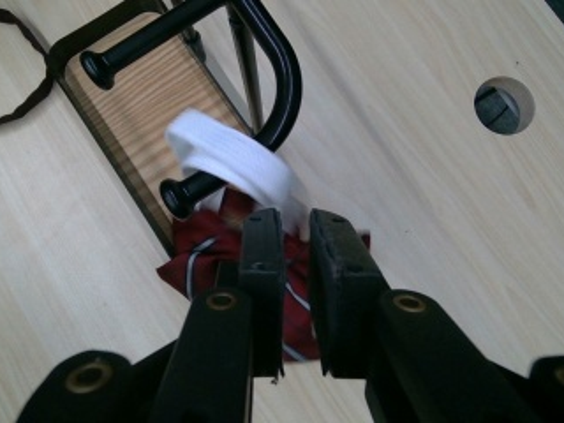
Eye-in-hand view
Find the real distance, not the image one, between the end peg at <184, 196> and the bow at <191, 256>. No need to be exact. About 15 centimetres.
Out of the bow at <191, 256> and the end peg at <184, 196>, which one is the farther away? The bow.
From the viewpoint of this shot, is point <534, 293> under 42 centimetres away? Yep.
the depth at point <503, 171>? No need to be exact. About 32 centimetres.
